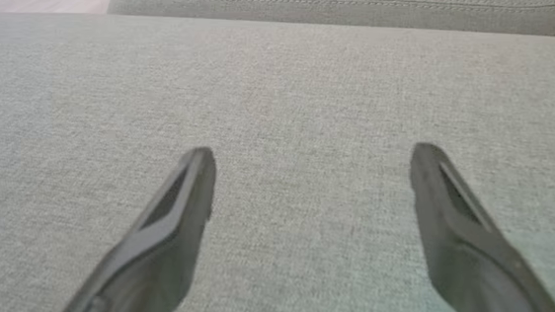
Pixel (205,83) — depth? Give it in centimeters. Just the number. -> 25.0
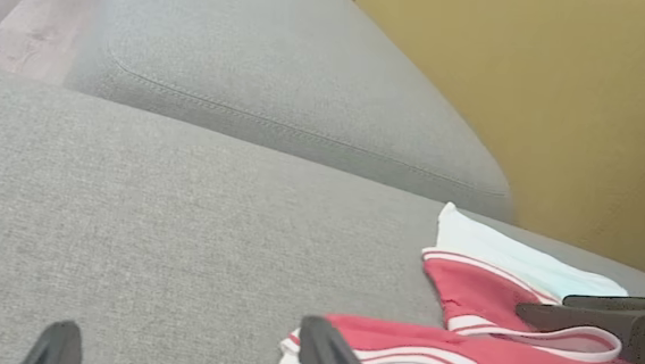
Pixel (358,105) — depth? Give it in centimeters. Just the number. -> 70.7
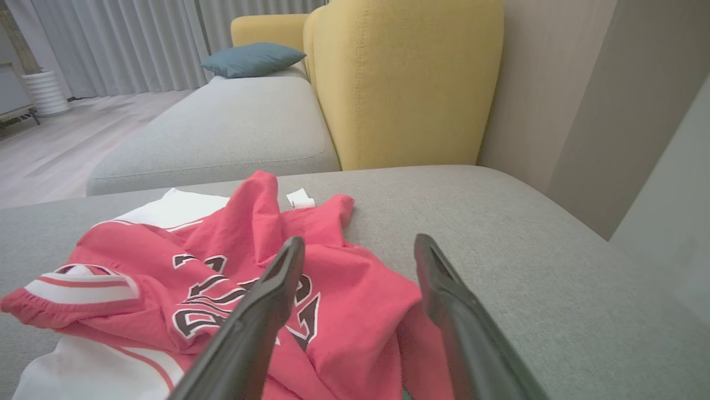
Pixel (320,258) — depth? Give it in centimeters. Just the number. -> 18.4
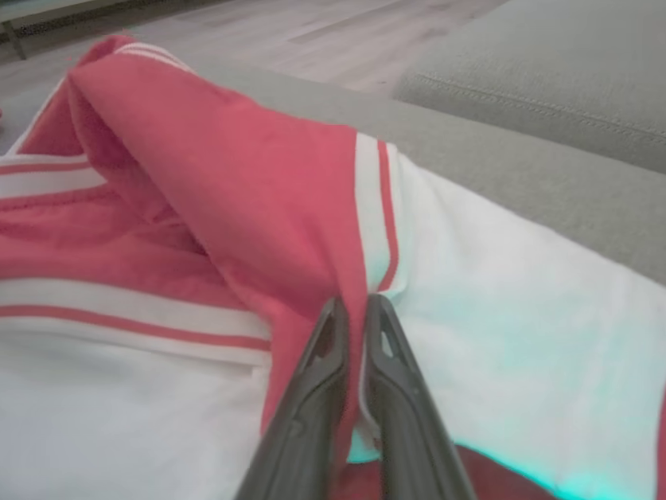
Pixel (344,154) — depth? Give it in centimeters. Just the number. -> 13.8
